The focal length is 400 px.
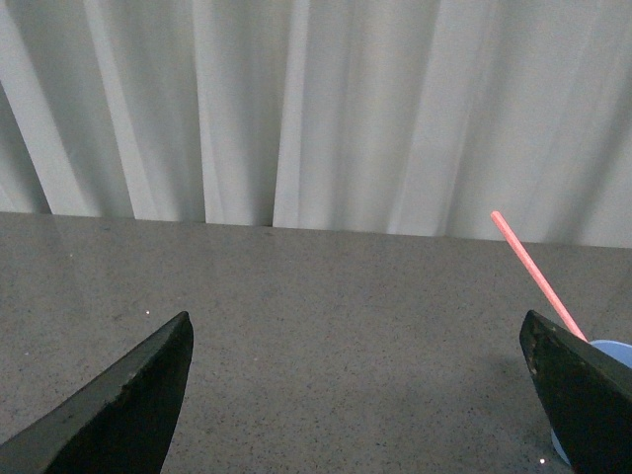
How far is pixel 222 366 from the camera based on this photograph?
1.441 ft

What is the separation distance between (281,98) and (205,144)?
0.465ft

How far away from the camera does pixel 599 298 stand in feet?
1.842

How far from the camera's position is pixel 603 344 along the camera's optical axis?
1.150 feet

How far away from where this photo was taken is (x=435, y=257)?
64.9cm

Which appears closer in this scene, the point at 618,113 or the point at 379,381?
the point at 379,381

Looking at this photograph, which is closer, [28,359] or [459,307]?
[28,359]

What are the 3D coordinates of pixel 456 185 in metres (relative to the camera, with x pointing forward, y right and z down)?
(0.669, 0.240, -0.098)

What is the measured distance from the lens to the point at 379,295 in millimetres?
557

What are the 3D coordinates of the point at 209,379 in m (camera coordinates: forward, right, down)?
(0.423, -0.114, 0.147)

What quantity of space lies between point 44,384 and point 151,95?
42.9 centimetres

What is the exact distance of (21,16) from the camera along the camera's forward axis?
1.781 feet

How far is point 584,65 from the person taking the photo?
0.528m

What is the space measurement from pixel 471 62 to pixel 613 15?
17.1 centimetres

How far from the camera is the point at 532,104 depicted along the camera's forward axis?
563mm

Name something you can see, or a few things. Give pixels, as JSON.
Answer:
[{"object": "chopstick", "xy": [534, 272]}, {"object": "blue cup", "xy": [603, 347]}]

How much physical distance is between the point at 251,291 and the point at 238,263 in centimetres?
7.9

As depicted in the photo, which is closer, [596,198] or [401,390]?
[401,390]
